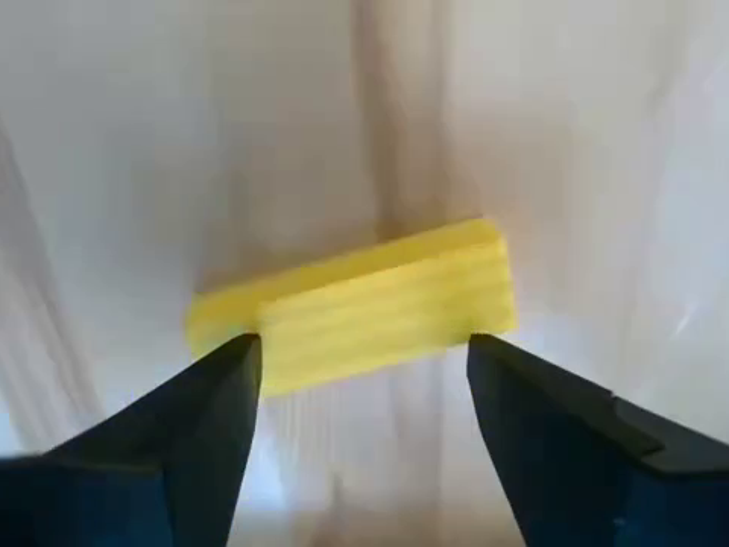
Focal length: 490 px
[INFO] pixel (441, 181) distance to camera: 112 millimetres.
[INFO] pixel (85, 198)–pixel (713, 37) distance: 136 millimetres.
[INFO] distance camera to pixel (713, 37): 102 millimetres.
[INFO] pixel (571, 47) distance from lens: 102 millimetres.
[INFO] pixel (179, 85) camera depth: 100 millimetres.
